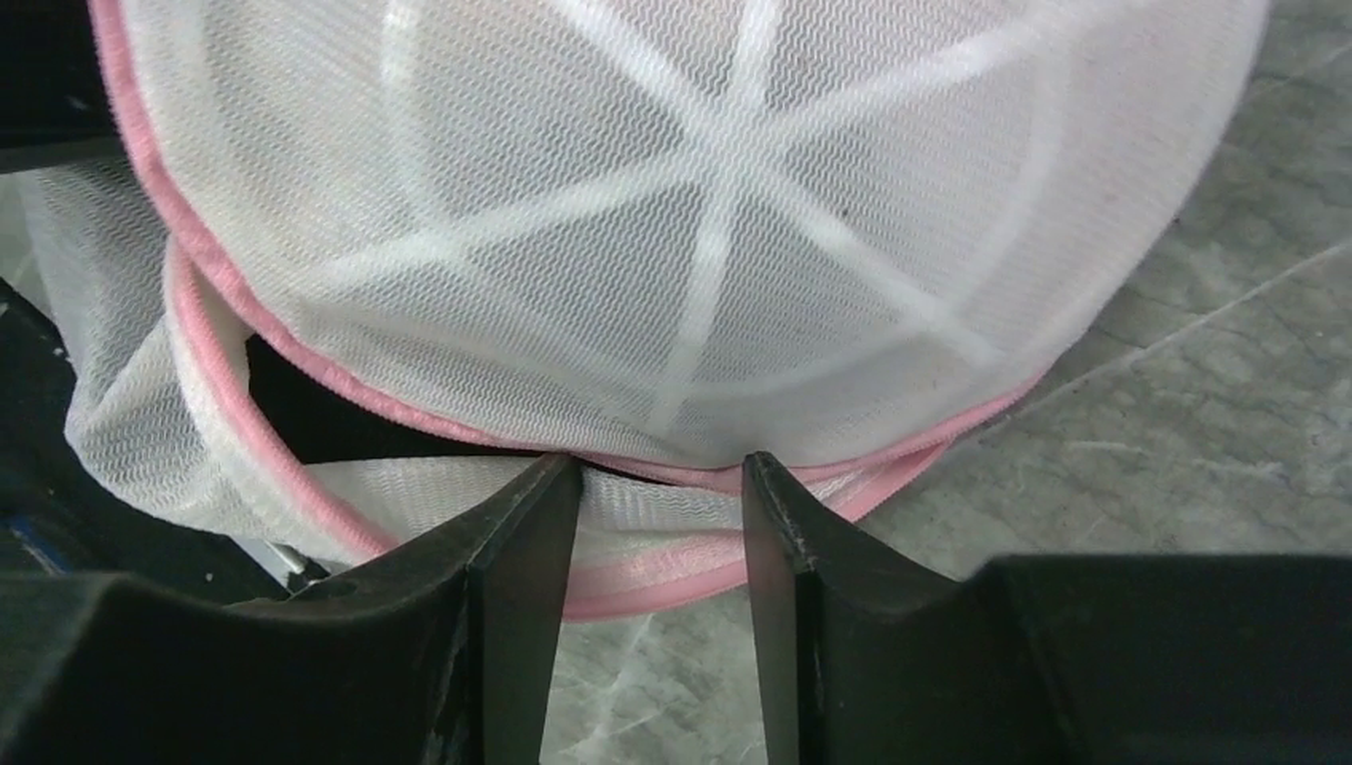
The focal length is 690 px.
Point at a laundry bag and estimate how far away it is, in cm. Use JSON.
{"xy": [654, 238], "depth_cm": 9.8}
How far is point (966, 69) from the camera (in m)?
0.093
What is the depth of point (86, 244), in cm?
12.4
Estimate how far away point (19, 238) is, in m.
0.226
